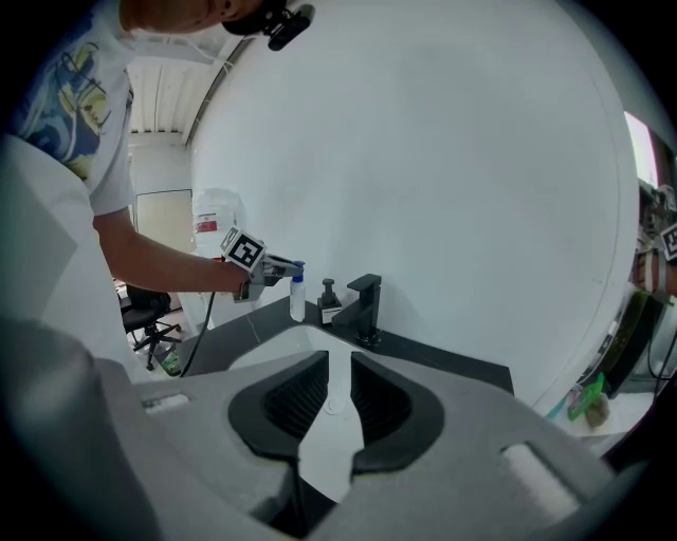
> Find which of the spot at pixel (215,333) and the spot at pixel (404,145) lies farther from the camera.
the spot at pixel (215,333)
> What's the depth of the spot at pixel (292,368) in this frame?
roughly 7.7 cm
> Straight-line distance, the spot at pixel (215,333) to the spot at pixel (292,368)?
roughly 49.8 cm
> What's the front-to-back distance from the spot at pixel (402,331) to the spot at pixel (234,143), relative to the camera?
roughly 30.0 cm
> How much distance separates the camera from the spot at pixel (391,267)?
roughly 39.9 cm
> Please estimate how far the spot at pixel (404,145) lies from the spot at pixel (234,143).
roughly 101.9 cm
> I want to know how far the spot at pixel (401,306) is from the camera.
roughly 40.7 cm
